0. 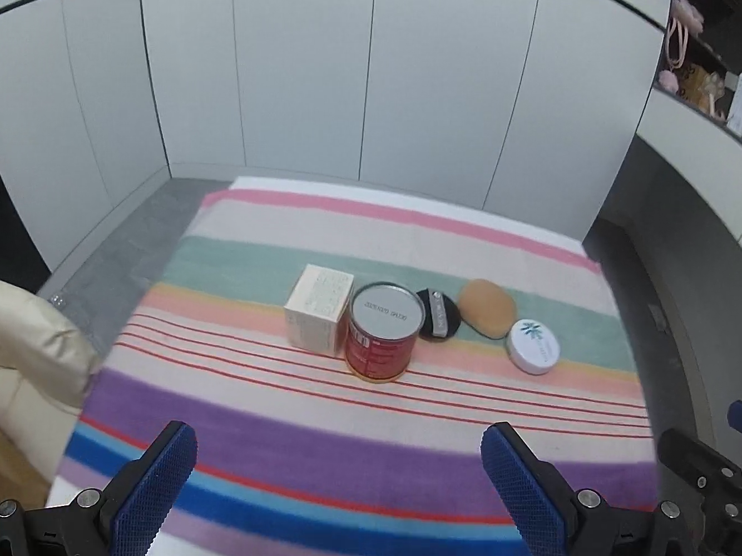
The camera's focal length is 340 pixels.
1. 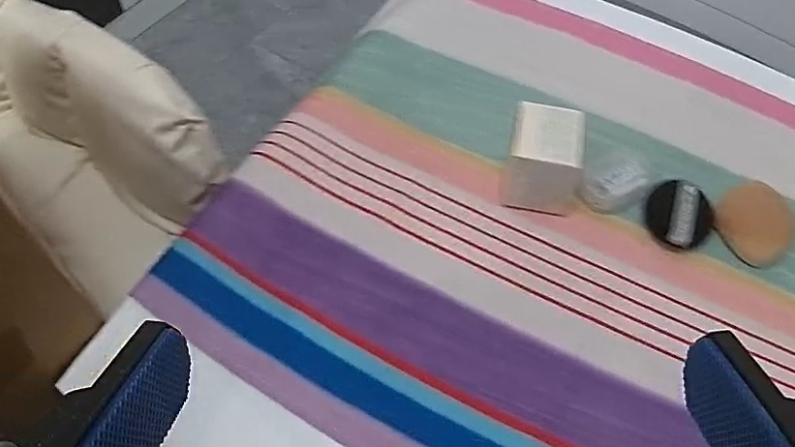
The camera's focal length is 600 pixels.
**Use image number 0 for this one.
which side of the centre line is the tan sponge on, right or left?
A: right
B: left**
A

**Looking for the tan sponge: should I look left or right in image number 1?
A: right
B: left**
A

